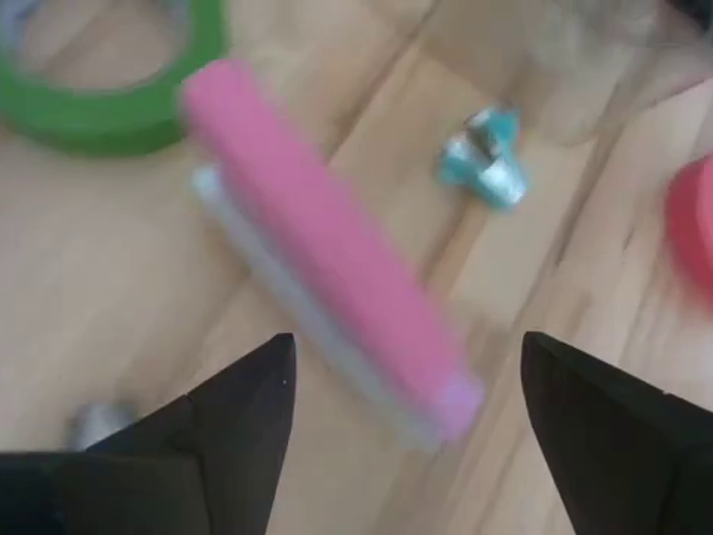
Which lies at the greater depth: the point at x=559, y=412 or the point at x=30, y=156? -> the point at x=30, y=156
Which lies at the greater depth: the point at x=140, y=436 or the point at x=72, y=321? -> the point at x=72, y=321
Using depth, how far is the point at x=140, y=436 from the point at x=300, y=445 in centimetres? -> 17.2 cm
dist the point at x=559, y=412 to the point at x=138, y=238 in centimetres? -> 19.8 cm
